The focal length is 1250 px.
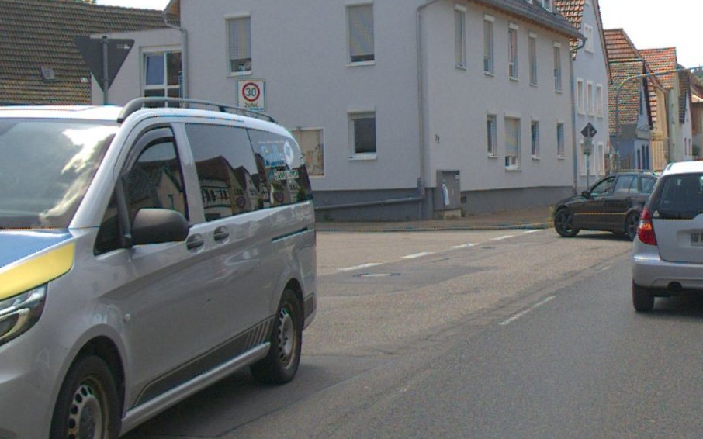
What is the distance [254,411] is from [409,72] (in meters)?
28.4

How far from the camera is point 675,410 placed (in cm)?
788

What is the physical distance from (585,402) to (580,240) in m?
18.9

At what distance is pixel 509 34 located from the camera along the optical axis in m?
43.0

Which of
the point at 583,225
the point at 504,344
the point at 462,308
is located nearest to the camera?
the point at 504,344

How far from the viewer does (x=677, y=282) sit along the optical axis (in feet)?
41.9

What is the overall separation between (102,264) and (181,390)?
41.7 inches

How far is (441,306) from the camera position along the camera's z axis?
14193 millimetres

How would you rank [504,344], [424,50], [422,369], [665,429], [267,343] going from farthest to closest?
1. [424,50]
2. [504,344]
3. [422,369]
4. [267,343]
5. [665,429]

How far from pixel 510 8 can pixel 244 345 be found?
3395cm

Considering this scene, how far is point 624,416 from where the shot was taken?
7.68 m

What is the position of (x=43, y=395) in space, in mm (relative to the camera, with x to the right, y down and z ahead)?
(-1381, 757, 5941)

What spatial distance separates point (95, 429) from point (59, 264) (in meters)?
0.76

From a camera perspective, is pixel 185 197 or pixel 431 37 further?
pixel 431 37

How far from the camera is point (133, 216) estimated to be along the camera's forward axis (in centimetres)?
675

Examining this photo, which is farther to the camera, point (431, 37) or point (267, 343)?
point (431, 37)

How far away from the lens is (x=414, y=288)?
53.3 ft

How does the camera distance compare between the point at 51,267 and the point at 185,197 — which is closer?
the point at 51,267

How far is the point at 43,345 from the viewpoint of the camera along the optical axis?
6.00 metres

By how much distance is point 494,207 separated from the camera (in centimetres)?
4117

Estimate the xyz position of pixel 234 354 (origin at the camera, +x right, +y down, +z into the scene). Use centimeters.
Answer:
(-71, 79, 787)

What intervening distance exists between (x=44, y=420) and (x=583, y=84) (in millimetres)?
48964

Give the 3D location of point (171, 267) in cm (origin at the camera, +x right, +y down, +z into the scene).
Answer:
(-96, 24, 698)
